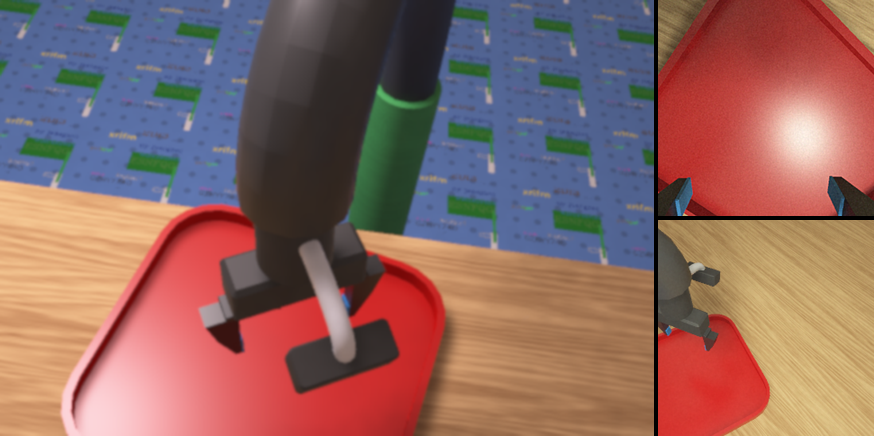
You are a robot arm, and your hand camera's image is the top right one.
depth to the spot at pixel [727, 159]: 0.25 meters.
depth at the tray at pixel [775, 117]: 0.23 meters.
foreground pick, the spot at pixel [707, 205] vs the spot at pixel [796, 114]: The spot at pixel [796, 114].
